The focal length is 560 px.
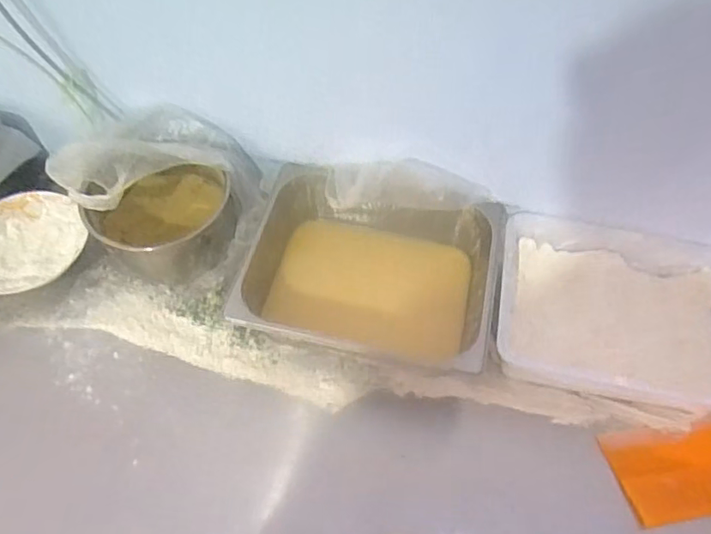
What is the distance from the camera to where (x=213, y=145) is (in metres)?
0.767

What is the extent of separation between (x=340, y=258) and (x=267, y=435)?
285 mm

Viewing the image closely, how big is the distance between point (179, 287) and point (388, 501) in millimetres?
412

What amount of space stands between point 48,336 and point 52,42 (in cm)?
38.7

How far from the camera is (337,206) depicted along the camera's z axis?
770 mm

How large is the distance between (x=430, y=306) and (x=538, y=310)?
148 mm

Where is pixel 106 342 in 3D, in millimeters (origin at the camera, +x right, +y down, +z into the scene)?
(-338, 103, 770)

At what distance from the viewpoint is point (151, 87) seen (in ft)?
2.712

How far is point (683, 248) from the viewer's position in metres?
0.760

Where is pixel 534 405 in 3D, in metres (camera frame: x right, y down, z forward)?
(0.232, 0.179, 0.718)

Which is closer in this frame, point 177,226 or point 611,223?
point 611,223

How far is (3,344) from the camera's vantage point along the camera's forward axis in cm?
78.1

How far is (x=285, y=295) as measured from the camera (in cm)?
81.2

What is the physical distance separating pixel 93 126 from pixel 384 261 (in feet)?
1.546

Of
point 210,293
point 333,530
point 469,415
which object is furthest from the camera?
point 210,293

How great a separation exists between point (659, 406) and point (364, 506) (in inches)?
15.60

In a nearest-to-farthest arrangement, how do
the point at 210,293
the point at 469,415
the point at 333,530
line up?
1. the point at 333,530
2. the point at 469,415
3. the point at 210,293

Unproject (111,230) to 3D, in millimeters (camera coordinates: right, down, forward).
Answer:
(-357, -53, 830)

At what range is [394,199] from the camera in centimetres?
74.8

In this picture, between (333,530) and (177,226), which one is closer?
(333,530)

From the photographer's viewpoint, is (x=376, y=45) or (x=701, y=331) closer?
(x=701, y=331)

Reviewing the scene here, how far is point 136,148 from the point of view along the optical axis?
73.5 cm

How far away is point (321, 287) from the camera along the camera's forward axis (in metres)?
0.827
